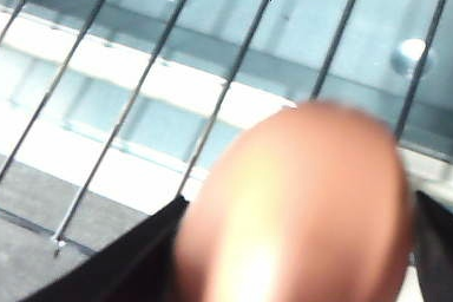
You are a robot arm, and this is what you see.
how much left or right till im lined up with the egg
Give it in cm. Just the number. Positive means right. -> -0.2
